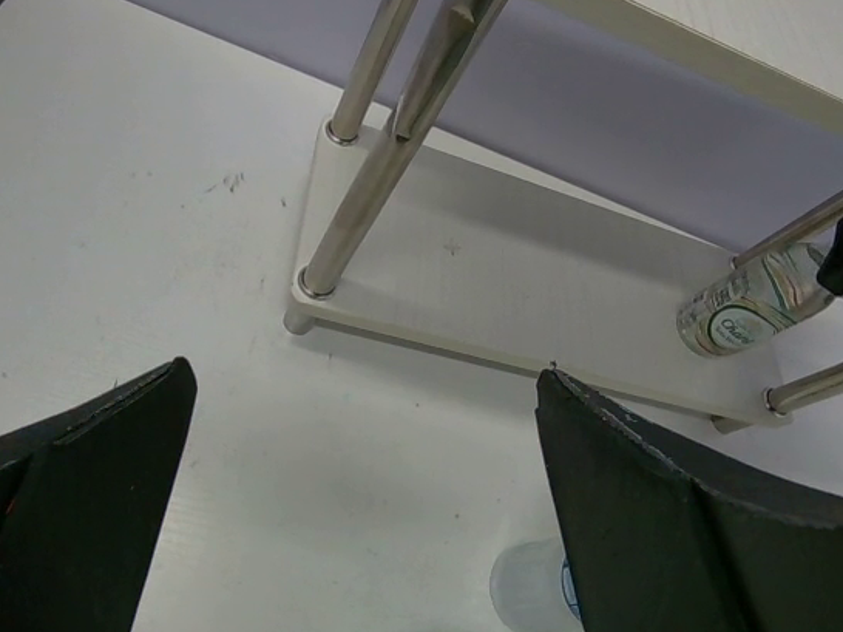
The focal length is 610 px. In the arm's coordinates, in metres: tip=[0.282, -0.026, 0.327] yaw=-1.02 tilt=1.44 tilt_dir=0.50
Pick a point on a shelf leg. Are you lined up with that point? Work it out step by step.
Shelf leg: at (473, 3)
Spot straight below the gripper: (202, 562)
Gap right in the image ≈ 0.040 m
Gap up in the image ≈ 0.175 m
Image right, in the arm's axes = (cos(yaw), sin(yaw)) = (cos(-1.02), sin(-1.02)) = (0.523, -0.852)
Image up, in the arm's axes = (-sin(yaw), cos(yaw)) = (0.852, 0.523)
Move = gap right * image right + gap up * image up = 0.040 * (0.523, -0.852) + 0.175 * (0.852, 0.523) = (0.170, 0.057) m
New position = tip + move = (0.282, -0.026) + (0.170, 0.057) = (0.452, 0.031) m
Length of the move = sqrt(0.170^2 + 0.057^2) = 0.179 m
Lined up (within 0.02 m)? 0.179 >= 0.02, so no
